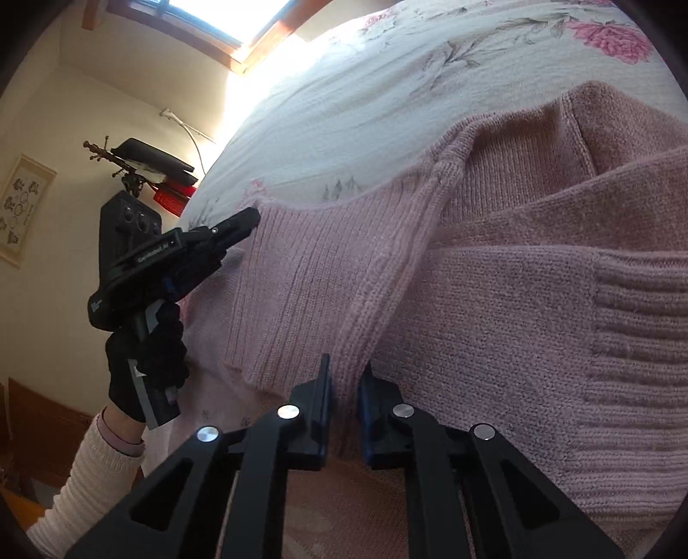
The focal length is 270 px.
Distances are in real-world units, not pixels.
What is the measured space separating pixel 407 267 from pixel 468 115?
112 millimetres

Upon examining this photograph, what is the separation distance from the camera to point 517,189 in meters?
0.095

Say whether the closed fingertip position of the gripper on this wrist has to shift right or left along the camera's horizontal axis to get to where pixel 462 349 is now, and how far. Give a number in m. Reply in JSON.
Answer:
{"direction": "right", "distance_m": 0.048}

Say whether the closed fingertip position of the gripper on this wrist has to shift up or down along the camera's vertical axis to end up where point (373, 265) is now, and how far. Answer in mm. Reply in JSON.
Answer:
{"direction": "up", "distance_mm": 49}

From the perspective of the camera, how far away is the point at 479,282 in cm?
10.2

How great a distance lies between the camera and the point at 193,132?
186.3 centimetres

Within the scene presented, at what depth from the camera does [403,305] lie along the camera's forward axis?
128mm

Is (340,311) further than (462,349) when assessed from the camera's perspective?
Yes

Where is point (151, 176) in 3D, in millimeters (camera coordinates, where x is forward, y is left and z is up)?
(1453, 1454, 885)

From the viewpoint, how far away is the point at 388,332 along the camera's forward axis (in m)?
0.129

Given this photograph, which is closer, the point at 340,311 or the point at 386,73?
the point at 340,311

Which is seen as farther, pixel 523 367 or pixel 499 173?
pixel 499 173

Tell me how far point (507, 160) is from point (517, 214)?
0.103ft

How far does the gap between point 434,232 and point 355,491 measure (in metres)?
0.142

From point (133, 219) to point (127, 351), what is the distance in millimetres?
118

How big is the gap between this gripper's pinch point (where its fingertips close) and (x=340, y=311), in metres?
0.028

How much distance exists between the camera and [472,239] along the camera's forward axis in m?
0.110

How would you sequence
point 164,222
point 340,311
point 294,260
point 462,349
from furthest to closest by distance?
point 164,222, point 294,260, point 340,311, point 462,349

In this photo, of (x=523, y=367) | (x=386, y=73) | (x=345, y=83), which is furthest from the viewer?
(x=345, y=83)

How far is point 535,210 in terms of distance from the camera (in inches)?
3.32

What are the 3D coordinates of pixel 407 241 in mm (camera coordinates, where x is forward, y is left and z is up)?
(112, -28, 23)

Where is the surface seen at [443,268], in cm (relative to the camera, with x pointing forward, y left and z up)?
(11.7, -4.6, 1.1)

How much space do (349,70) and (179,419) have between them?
545 mm

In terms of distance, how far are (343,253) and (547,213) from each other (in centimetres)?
10.5

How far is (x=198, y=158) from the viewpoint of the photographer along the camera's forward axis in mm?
1982

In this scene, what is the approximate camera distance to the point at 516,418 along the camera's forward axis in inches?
2.92

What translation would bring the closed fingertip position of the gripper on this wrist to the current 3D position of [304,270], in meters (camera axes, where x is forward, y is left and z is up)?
(0.029, 0.025, 0.051)
